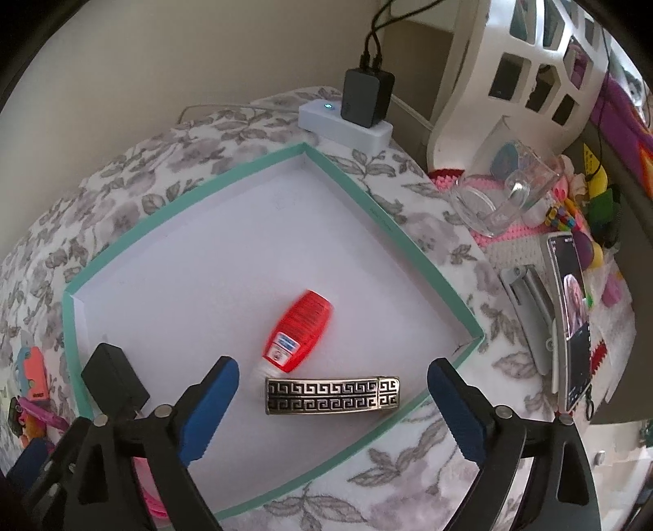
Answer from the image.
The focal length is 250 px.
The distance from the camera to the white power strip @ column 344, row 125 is 24.1 cm.
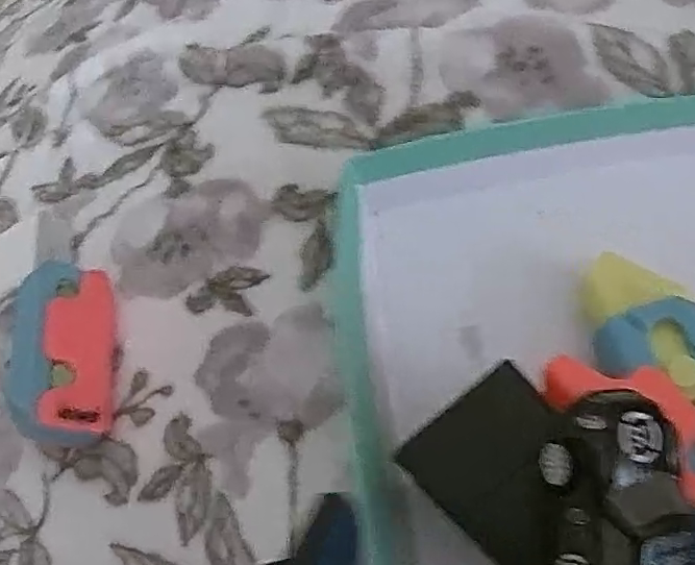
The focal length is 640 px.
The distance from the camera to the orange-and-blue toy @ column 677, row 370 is 16.2 cm.
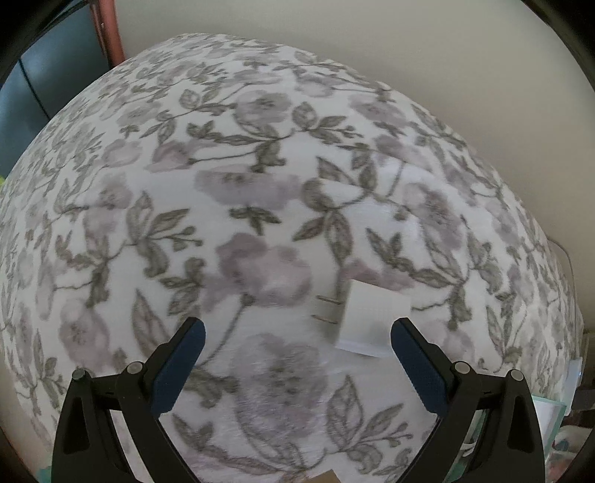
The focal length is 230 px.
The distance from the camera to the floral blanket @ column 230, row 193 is 15.6 cm.
